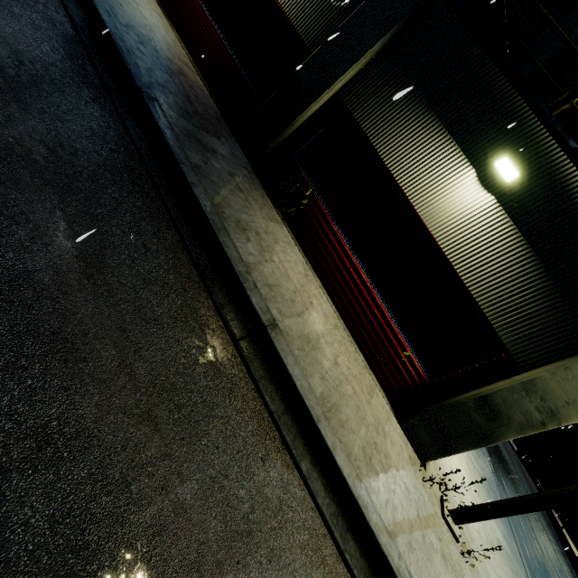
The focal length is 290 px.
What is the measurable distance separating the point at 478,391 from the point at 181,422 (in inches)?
226

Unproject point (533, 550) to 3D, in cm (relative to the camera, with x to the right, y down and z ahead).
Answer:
(983, 1052, 1163)

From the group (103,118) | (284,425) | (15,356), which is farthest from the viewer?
(103,118)

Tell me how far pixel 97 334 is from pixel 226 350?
4.59 feet

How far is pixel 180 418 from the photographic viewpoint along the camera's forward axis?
2.51 meters

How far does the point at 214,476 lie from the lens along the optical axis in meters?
2.49

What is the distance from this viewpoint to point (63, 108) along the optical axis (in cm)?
331

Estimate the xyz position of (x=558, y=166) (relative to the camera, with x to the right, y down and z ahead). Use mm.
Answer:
(4708, -2137, 5047)

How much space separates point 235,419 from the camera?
2.99 metres

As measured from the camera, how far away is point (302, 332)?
15.2 ft

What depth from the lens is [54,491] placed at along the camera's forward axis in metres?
1.67

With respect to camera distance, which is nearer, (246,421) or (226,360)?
(246,421)

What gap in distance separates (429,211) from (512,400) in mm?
3932

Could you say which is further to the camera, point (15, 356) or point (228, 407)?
point (228, 407)

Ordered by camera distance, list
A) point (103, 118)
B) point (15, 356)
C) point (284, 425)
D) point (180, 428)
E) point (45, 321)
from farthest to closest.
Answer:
1. point (103, 118)
2. point (284, 425)
3. point (180, 428)
4. point (45, 321)
5. point (15, 356)

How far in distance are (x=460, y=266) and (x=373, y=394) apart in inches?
121

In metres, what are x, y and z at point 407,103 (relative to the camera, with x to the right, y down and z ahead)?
(2.44, -3.82, 5.95)

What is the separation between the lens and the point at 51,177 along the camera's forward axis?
107 inches

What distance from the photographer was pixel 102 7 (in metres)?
4.83

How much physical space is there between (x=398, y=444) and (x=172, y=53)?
9.64m

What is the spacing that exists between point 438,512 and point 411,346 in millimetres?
3016

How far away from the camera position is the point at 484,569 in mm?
5629

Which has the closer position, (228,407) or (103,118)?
(228,407)
